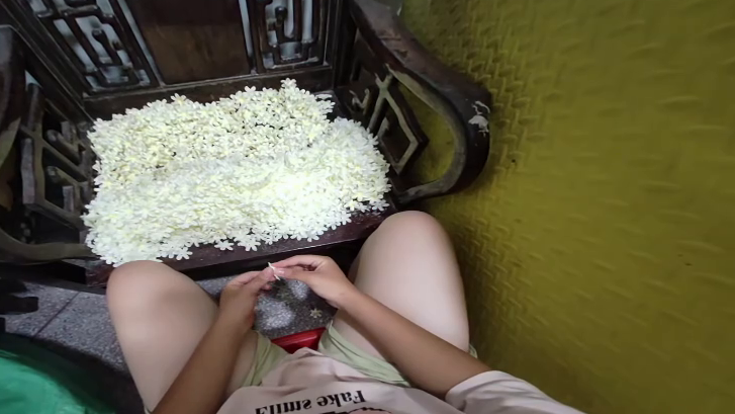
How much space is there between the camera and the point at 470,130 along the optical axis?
0.437 metres

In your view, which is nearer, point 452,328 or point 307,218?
point 452,328

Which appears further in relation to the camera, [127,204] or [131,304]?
[127,204]

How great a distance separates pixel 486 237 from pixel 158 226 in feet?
1.655

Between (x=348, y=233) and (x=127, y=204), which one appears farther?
(x=348, y=233)

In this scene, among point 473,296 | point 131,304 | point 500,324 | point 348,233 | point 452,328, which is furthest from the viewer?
point 348,233

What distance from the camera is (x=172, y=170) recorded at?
55.6 centimetres

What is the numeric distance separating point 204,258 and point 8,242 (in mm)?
263

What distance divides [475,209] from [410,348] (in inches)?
10.79

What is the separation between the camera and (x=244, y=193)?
512 mm

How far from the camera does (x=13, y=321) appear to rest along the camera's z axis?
24.27 inches

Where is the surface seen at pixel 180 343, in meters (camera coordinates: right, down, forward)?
(-0.221, 0.215, 0.315)

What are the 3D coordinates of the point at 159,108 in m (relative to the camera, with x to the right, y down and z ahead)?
(-0.419, -0.267, 0.626)

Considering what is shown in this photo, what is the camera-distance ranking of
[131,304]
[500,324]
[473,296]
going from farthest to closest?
1. [473,296]
2. [500,324]
3. [131,304]

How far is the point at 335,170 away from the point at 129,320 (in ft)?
1.488

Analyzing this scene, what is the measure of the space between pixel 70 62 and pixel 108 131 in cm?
14.6

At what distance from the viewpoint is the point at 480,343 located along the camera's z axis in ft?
1.716

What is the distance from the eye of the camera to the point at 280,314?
2.540ft

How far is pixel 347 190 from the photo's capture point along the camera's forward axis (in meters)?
0.619

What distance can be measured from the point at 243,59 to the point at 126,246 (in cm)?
52.1

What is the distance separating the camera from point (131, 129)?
59.9 centimetres

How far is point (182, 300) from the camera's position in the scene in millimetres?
351

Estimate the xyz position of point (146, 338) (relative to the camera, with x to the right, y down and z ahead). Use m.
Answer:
(-0.262, 0.206, 0.307)
